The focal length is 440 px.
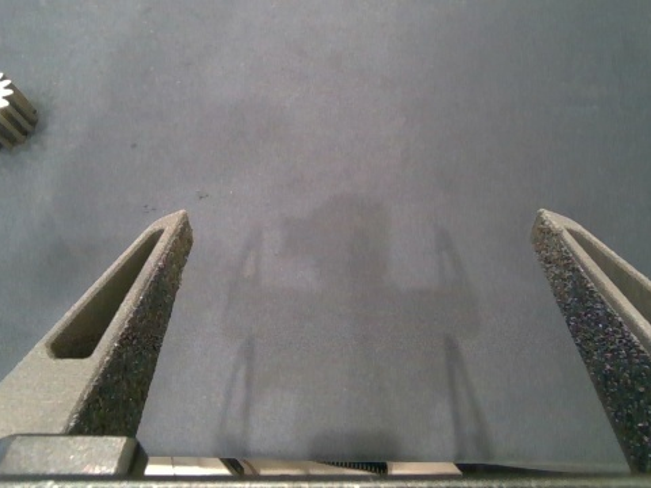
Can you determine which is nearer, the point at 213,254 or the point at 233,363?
the point at 233,363

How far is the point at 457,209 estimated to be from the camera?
254mm

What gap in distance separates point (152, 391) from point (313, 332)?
84mm

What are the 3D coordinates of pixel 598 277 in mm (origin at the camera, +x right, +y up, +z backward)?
(59, -7, -95)

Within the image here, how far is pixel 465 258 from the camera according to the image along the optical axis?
243mm

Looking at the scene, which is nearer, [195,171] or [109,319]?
[109,319]

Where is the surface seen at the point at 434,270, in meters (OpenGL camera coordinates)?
(0.059, -0.014, -0.240)

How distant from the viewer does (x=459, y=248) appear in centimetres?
24.5

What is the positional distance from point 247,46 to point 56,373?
0.276 meters

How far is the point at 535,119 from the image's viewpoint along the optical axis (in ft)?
0.916

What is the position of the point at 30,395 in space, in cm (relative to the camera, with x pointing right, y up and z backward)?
(-4.7, -2.4, -6.8)

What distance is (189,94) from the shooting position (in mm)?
283

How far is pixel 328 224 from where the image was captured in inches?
9.83

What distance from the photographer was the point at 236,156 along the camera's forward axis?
0.266 meters

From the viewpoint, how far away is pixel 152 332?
0.095 m

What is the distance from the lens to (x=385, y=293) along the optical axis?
0.771ft

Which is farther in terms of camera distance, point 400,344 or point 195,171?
point 195,171

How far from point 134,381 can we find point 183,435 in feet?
0.460

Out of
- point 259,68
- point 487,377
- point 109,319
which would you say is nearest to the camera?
point 109,319

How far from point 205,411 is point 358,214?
0.429ft

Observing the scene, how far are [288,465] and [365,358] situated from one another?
62 millimetres

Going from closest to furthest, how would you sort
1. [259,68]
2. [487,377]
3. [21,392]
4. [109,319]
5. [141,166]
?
[21,392] < [109,319] < [487,377] < [141,166] < [259,68]

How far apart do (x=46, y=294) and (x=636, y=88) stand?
381 mm
